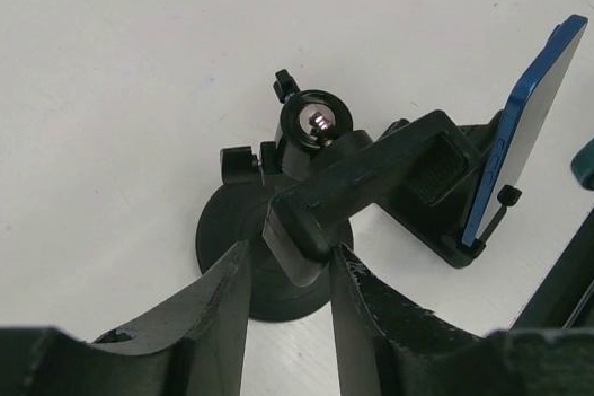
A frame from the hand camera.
- For alignment with the blue phone at (533, 93), what lateral step should the arm take (mm)? Number only. Positive means right.
= +106
- How far is it, along the gripper's heading, from the fingertips to the blue phone at (533, 93) (mm)? Number only.
= 76
